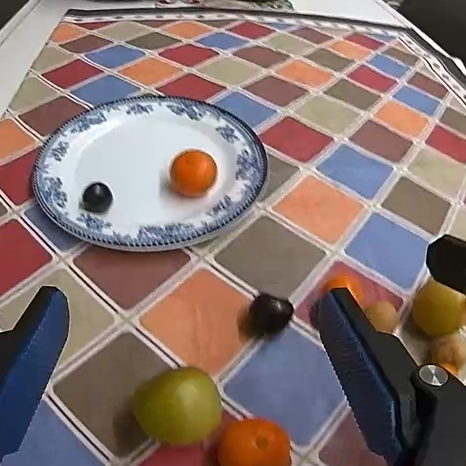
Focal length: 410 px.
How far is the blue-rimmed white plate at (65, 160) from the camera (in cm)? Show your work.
Real size ~ 21.4 cm
Opposite edges: (32, 173), (268, 173)
Apparent size = 268 - 32 = 236 px
Depth = focal length * real size / apparent size = 410 * 21.4 / 236 = 37.2 cm
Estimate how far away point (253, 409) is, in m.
0.22
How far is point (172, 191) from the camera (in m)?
0.36
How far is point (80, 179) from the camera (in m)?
0.37
